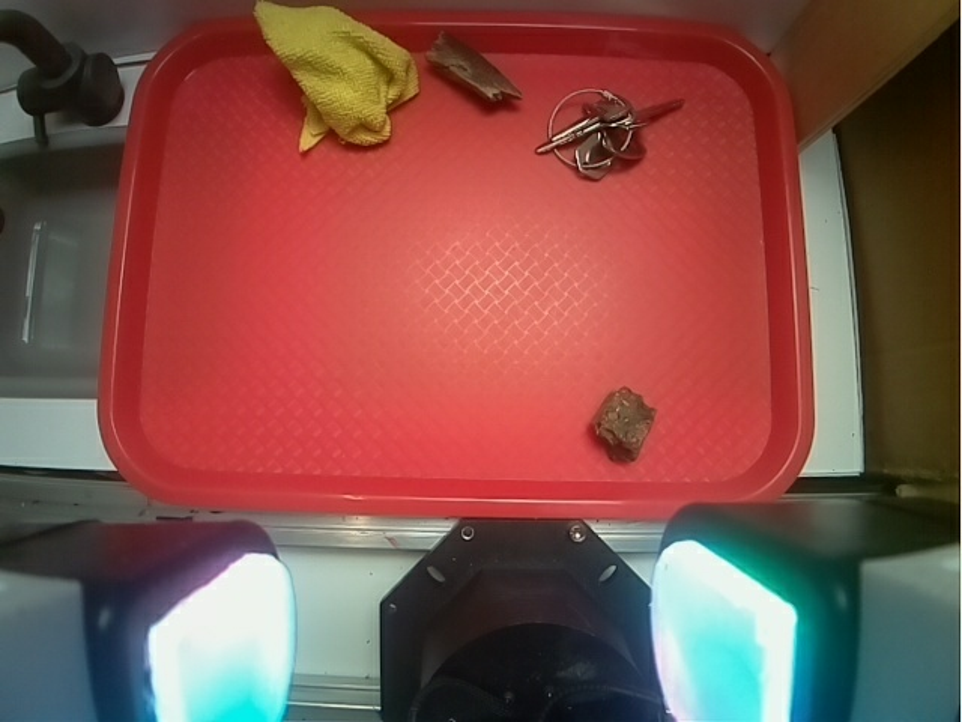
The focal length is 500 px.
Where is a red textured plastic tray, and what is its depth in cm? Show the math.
Pixel: (396, 327)
Edges: (111, 261), (804, 269)
Apparent size = sqrt((804 - 111)**2 + (269 - 261)**2) = 693 px
True size ~ 41.1 cm
Depth = focal length * true size / apparent size = 500 * 41.1 / 693 = 29.7 cm
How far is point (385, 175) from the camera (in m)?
0.305
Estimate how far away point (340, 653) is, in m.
0.287
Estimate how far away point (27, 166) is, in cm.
32.2
